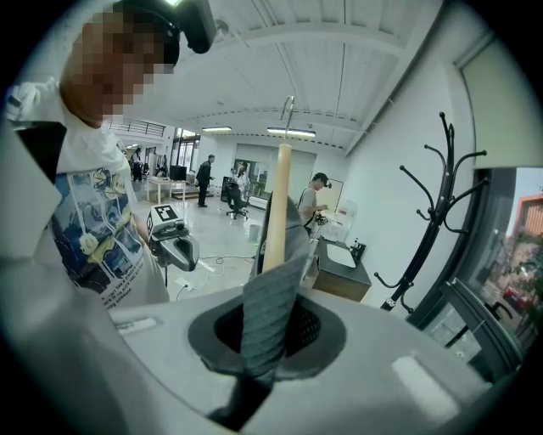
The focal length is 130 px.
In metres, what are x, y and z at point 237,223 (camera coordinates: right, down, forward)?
(-0.932, 0.170, 3.320)

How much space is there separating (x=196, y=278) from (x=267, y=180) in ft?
12.539

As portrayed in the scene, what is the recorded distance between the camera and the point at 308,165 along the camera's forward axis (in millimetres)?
4148

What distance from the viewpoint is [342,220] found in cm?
211.2

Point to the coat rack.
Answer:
(433, 223)

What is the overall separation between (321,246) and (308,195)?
0.669m

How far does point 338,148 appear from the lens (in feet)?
12.383

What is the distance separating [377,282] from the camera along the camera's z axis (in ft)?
2.513

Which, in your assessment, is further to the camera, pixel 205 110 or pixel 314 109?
pixel 205 110

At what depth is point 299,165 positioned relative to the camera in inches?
166.13

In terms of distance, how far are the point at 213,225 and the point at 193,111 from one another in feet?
11.920

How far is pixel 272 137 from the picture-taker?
162.76 inches

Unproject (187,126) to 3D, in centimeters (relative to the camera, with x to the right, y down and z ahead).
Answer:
(-313.7, -339.6, 365.9)

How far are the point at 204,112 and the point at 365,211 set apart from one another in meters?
4.874

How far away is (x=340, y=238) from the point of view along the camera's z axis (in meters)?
2.108

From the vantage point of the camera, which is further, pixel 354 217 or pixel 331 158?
pixel 331 158

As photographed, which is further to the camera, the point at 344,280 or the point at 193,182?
the point at 193,182

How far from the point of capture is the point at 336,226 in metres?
2.104
